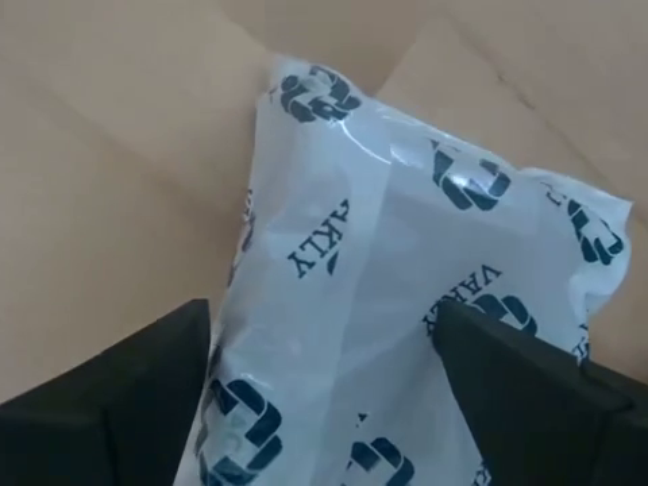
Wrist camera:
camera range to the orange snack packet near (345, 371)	Not found.
